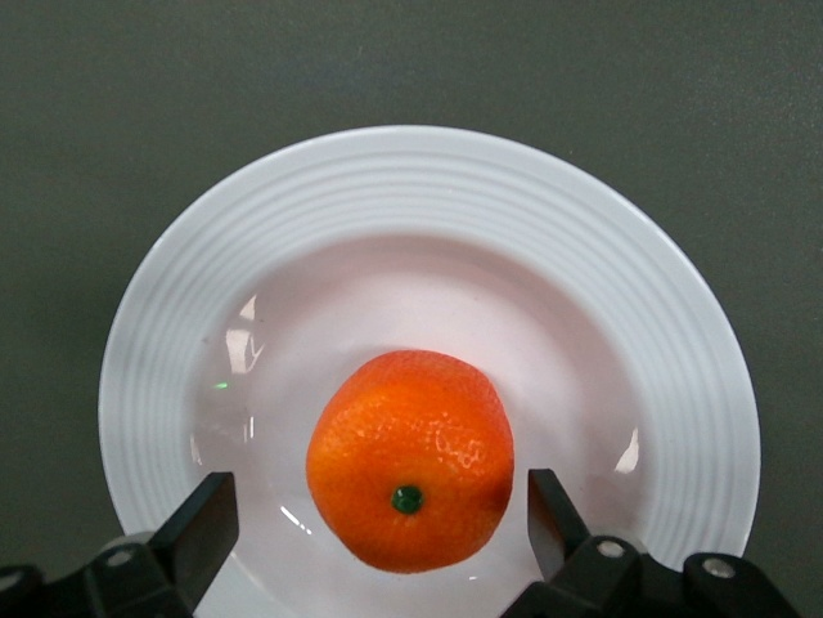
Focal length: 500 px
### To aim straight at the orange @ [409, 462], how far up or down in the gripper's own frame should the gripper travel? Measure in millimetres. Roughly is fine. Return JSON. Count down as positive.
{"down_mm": -24}

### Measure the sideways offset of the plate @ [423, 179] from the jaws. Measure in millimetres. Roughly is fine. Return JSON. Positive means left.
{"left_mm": -13}

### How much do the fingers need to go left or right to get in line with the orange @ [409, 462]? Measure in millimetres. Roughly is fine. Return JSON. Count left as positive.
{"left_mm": -9}

